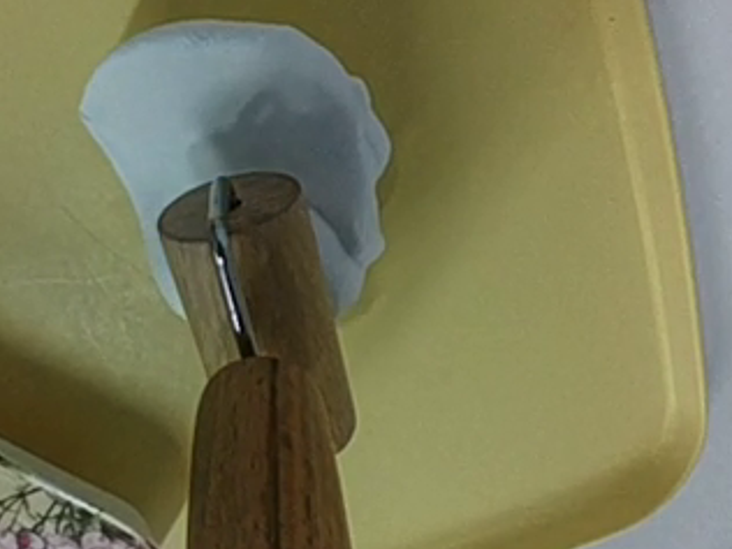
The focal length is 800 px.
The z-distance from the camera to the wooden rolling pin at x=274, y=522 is 0.098m.
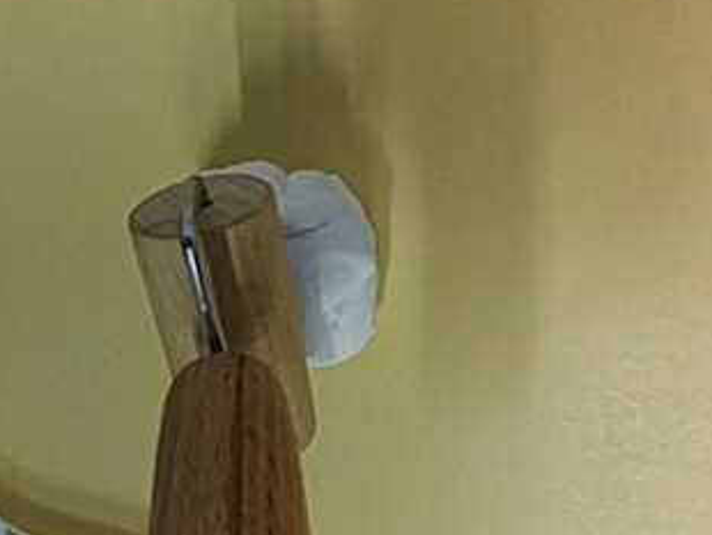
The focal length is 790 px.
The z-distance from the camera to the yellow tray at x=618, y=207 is 0.189m.
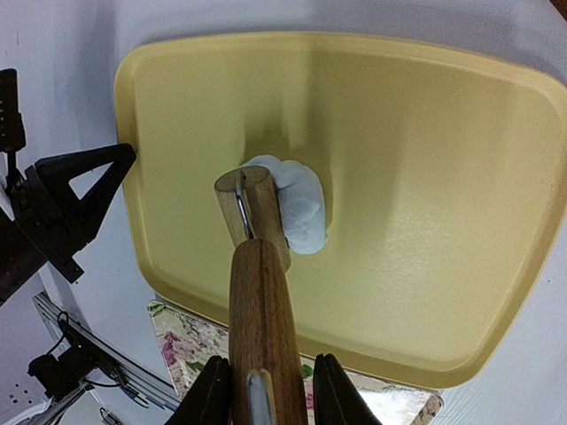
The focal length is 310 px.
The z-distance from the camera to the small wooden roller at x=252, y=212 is 0.145m.
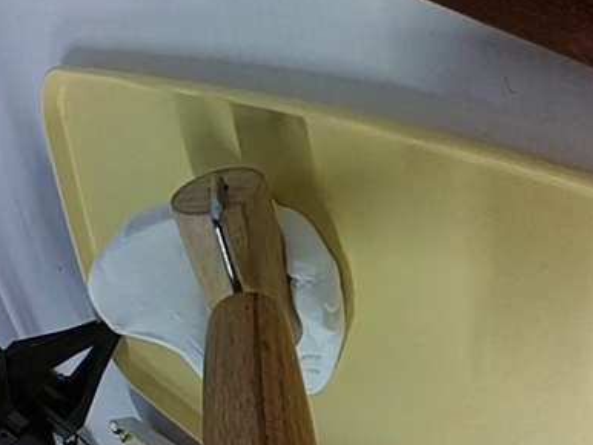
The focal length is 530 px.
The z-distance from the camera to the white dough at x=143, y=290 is 0.165m.
